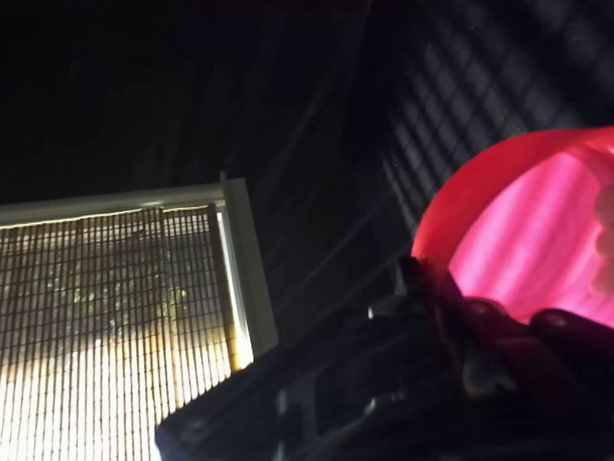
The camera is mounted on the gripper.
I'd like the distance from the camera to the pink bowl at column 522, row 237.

0.18 metres

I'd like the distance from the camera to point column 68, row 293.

1.53 metres

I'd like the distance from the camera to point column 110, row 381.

1.40 metres

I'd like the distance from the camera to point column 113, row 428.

1.33 metres

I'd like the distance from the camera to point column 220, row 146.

1.73 metres

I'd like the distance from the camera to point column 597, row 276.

0.18 metres

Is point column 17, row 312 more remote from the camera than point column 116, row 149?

no

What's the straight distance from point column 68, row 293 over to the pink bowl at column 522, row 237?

1.60 metres

